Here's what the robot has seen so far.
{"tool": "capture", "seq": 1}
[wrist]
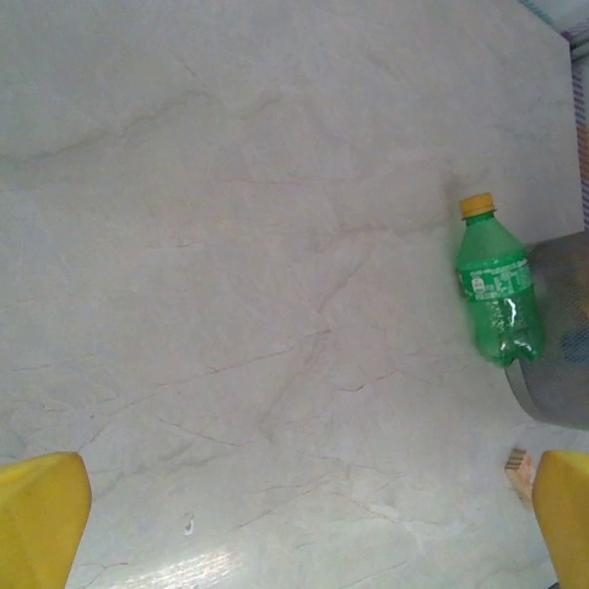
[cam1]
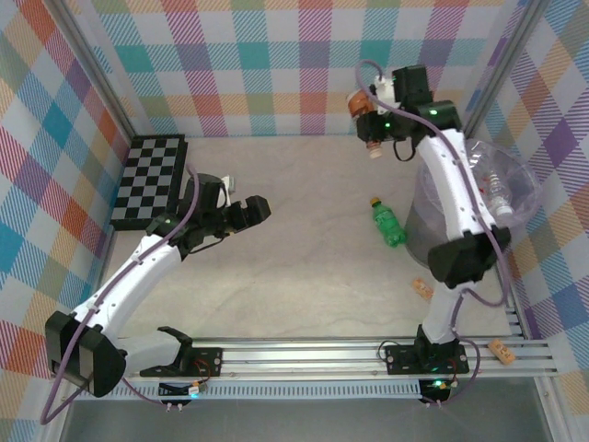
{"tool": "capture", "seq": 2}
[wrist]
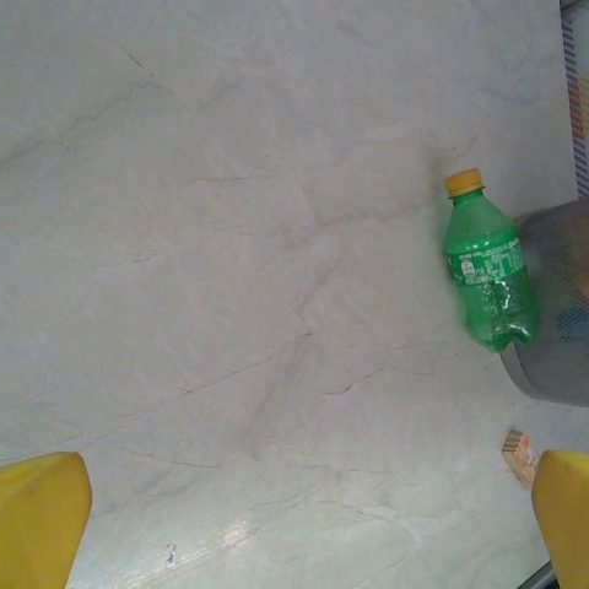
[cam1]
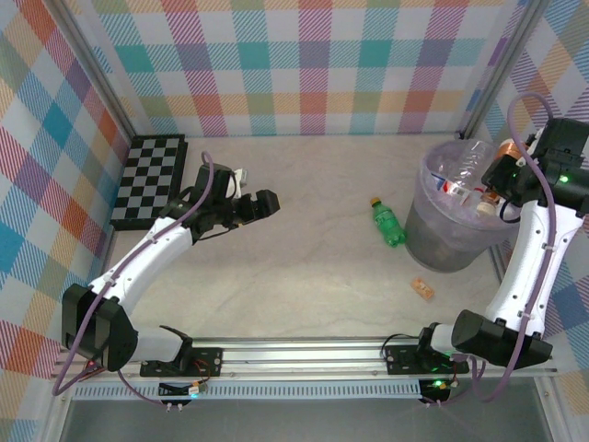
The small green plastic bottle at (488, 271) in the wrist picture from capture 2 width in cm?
6.0
